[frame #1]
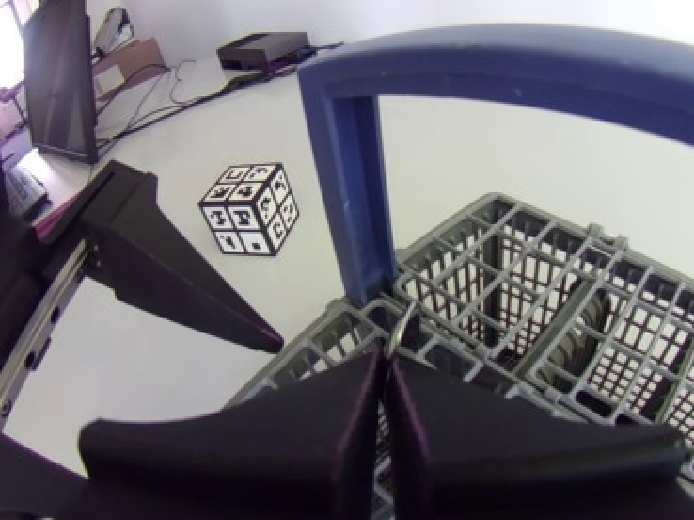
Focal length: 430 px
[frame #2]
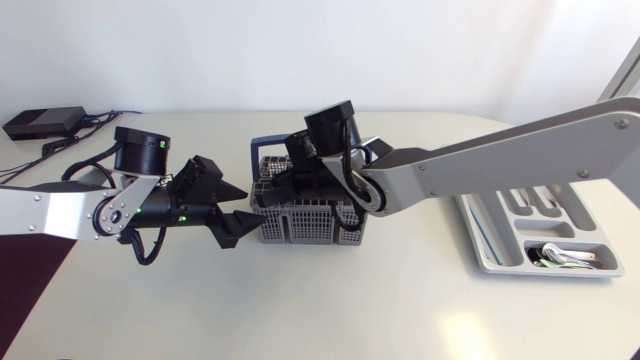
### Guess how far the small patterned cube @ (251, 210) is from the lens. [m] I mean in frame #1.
Roughly 0.338 metres.

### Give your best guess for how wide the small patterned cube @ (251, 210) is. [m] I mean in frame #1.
Roughly 0.081 metres.

